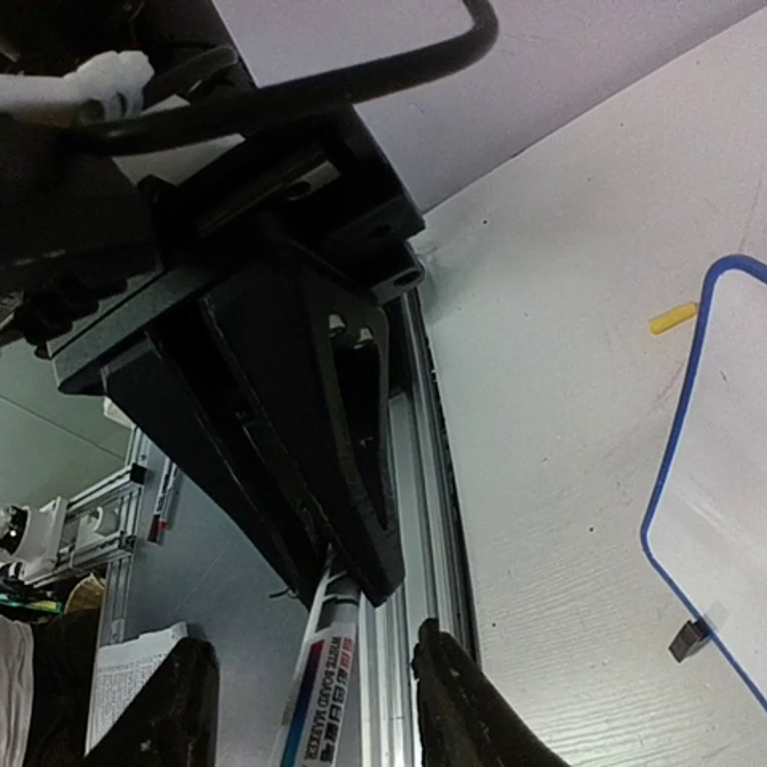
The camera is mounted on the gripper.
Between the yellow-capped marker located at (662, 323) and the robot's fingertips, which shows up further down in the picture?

the robot's fingertips

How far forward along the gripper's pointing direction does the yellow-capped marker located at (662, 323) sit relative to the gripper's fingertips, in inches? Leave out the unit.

11.5

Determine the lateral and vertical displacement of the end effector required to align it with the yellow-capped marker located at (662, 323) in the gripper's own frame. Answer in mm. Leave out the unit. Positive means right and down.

+275, +35

